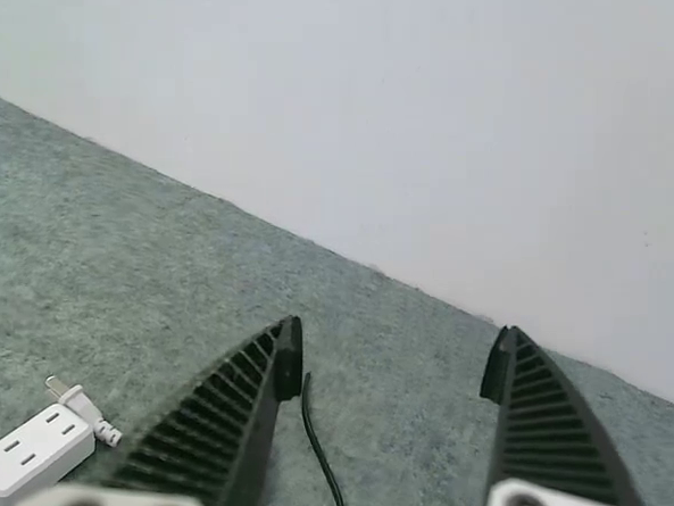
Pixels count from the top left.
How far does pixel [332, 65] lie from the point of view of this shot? Roughly 488 mm.
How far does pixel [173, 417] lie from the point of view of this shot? Roughly 94 mm.
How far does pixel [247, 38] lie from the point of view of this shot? Roughly 516 mm.
